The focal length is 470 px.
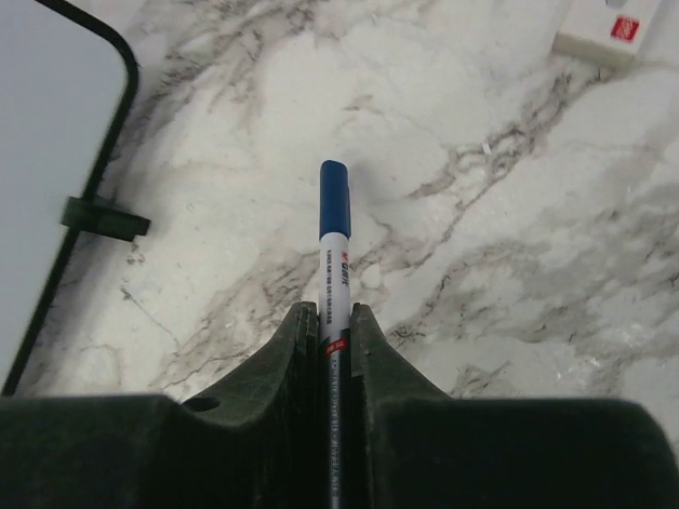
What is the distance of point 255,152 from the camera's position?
0.225 m

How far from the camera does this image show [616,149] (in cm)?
18.4

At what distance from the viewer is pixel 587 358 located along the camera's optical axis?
183 mm

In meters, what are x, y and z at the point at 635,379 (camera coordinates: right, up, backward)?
(0.115, -0.049, -0.178)

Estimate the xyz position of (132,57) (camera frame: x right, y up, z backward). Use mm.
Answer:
(-88, 84, -202)

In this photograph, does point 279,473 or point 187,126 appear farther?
point 187,126

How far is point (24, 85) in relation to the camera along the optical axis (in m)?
0.183

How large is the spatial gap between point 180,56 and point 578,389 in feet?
0.787

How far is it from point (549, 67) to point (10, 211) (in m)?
0.231

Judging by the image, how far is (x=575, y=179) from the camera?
0.187 metres

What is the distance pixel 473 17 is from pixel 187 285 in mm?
179

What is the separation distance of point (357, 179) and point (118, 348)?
147 millimetres

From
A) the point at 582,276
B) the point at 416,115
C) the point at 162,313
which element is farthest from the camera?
the point at 162,313

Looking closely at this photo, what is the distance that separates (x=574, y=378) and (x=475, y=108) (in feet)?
0.390

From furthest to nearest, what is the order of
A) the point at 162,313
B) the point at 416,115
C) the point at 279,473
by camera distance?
1. the point at 162,313
2. the point at 416,115
3. the point at 279,473

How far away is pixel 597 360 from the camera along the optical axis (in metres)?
0.182

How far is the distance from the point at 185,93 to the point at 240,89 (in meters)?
0.030

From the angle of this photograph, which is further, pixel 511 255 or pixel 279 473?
pixel 511 255

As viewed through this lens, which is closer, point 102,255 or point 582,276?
point 582,276

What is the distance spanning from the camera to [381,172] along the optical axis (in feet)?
0.683

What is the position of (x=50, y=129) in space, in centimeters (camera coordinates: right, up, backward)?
(-11.7, 5.1, -19.3)

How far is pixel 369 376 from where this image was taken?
8.4 centimetres

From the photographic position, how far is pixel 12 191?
19.4 cm
